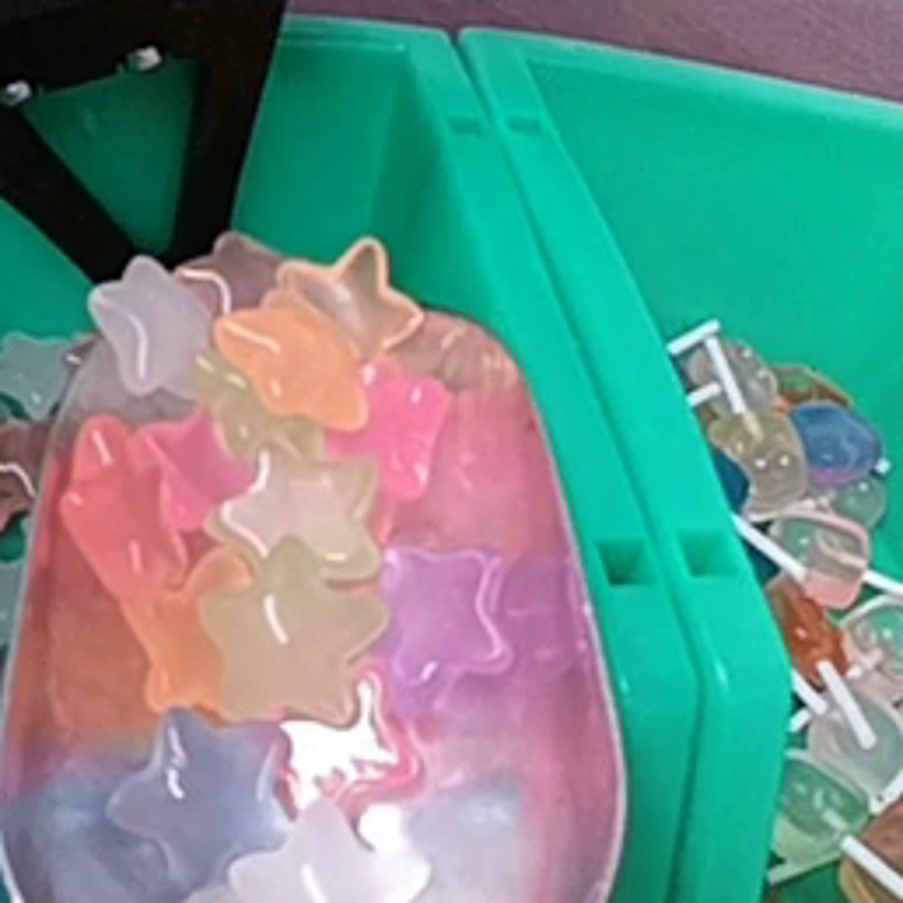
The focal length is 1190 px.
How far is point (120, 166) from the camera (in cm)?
21.3
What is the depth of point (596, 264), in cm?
16.7
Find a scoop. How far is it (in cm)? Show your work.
Location: (306, 803)
Edge pixels: (2, 762), (622, 821)
Size in pixels = √((622 − 2)² + (821 − 762)²) = 623 px
Real size ≈ 5.6 cm
Distance = focal length × real size ÷ size in pixels = 1190 × 5.6 ÷ 623 = 10.7 cm
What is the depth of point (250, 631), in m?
0.116
